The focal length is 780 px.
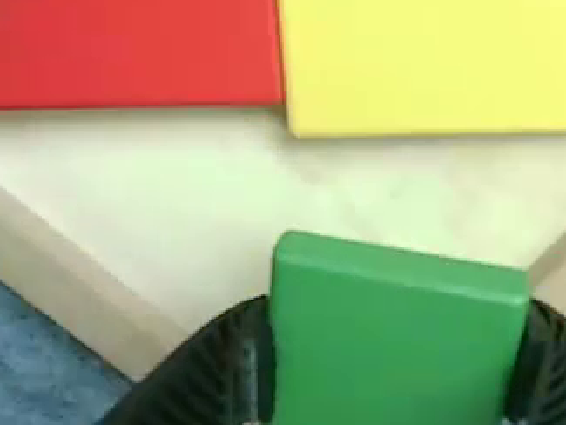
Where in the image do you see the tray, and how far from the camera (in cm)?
(262, 211), 14.3 cm

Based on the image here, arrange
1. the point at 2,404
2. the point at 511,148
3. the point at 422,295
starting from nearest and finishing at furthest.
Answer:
the point at 422,295
the point at 511,148
the point at 2,404

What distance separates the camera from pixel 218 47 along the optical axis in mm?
125

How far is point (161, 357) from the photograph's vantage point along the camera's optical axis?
0.491ft

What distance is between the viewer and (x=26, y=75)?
13.2 cm

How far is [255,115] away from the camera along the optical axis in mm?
137

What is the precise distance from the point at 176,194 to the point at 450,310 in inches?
2.26

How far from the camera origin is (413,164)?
134 millimetres

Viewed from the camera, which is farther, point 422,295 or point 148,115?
point 148,115

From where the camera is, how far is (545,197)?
5.19 inches

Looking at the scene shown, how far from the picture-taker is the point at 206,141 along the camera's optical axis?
14.0cm

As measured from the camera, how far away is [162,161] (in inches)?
5.62

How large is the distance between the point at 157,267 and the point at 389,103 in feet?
0.178

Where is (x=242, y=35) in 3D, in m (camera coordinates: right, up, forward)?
(-0.006, 0.028, 0.124)

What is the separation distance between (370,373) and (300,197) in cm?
3.7

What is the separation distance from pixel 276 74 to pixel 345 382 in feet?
0.160

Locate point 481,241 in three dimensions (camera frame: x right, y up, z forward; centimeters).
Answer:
(3.5, -0.5, 13.6)
